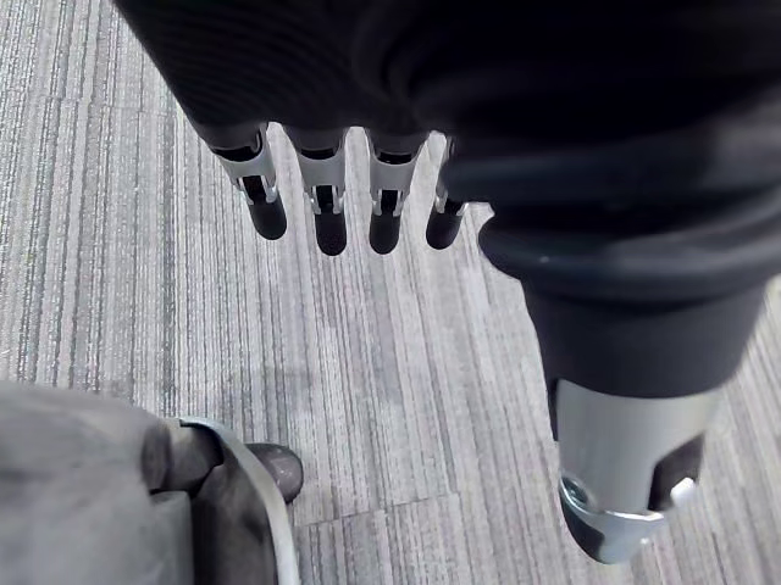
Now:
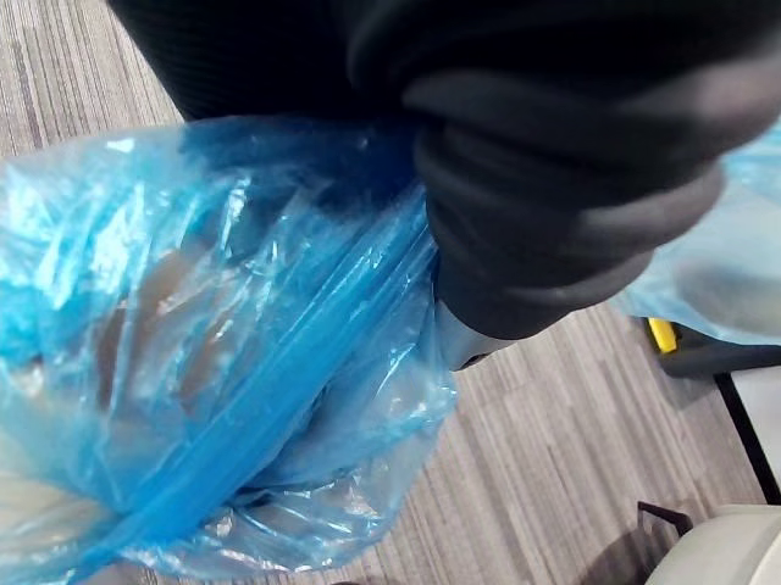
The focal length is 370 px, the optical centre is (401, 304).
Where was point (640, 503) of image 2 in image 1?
out of view
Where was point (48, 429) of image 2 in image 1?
out of view
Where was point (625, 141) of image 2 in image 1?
on the gripper
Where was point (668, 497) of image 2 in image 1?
out of view
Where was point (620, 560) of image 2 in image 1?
out of view
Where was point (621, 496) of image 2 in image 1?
out of view
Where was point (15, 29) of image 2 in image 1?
out of view
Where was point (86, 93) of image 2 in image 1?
out of view
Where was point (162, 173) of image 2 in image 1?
out of view
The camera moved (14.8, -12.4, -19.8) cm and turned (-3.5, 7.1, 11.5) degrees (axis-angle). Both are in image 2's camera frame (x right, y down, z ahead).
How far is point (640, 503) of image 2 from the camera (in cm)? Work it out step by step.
Same point in image 1: out of view, so can't triangulate
Estimated depth ≈ 101.3 cm
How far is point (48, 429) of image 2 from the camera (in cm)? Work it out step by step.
Same point in image 1: out of view, so can't triangulate
Estimated depth ≈ 9.3 cm
